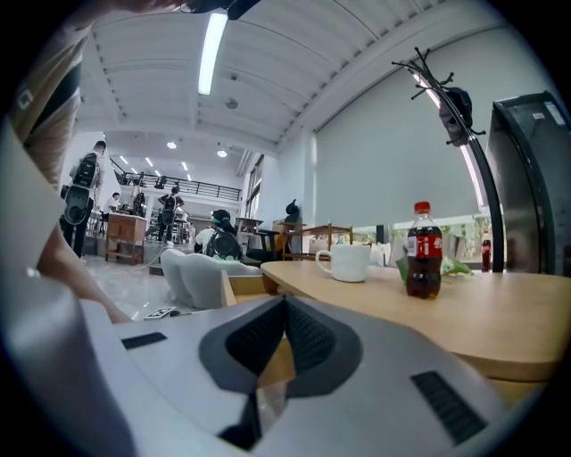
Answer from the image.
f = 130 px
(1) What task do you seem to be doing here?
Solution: You seem to be reaching toward the table, perhaps to handle an item or the drawer, but the exact task isn't clear.
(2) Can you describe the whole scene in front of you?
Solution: Your gripper is in the foreground, facing a light wooden table with household items on it and what looks like an open drawer. Behind it is a spacious white room with pale chairs, a coat stand and a large pale blind. Several people are standing in the background on the left, under bright ceiling lights.
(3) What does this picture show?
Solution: It shows a gripper's view of a light wooden table with a white mug and a red-capped bottle of dark drink on it, in a large bright room with people in the background.
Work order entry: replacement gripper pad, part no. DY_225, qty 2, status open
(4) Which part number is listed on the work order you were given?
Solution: DY_225
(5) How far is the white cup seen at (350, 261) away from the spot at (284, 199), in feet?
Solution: 7.7 feet
